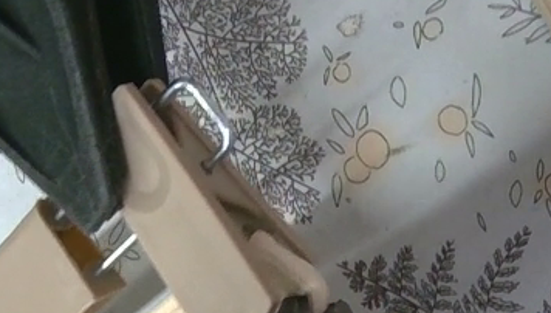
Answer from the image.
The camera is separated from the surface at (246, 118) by 0.21 meters.
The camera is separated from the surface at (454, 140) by 0.19 meters.
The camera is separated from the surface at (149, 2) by 0.15 meters.
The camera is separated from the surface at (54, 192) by 0.15 meters.
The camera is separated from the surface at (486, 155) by 0.18 meters.
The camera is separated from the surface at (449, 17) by 0.19 meters.
